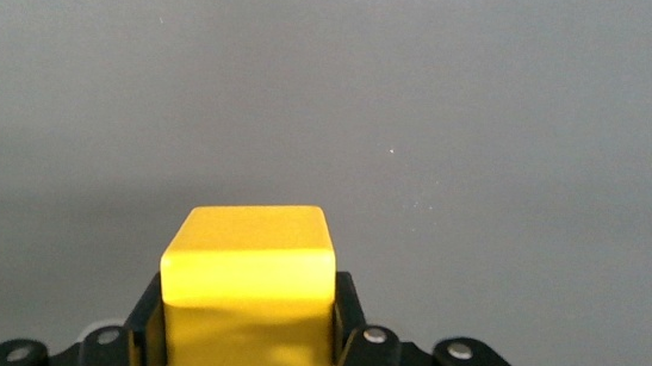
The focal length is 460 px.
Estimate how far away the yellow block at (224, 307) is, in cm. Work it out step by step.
Physical size: about 4.7 cm
Edges: (165, 307), (331, 307)
Size in the image = 331 - 165 = 166 px
Depth = focal length * physical size / size in the image = 460 * 4.7 / 166 = 13.0 cm
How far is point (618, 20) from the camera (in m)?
0.502
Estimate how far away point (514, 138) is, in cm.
53.2
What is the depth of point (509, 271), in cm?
56.6
